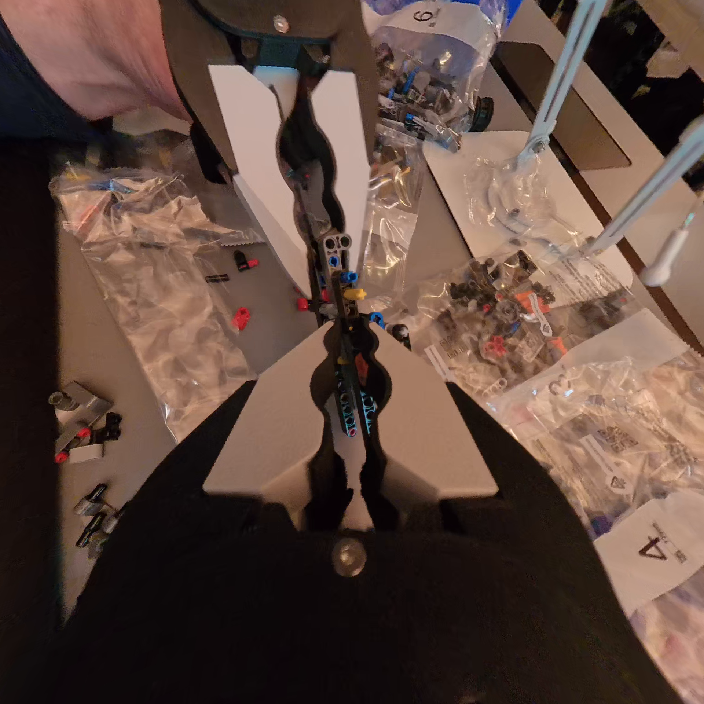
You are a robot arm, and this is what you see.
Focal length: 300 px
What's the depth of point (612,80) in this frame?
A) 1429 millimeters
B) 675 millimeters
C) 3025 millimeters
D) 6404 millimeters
A
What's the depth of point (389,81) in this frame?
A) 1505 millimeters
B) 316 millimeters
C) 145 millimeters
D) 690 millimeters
B
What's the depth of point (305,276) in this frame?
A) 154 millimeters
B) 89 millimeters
A
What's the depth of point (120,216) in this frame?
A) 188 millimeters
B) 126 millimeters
A
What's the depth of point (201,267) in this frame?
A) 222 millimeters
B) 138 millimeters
A
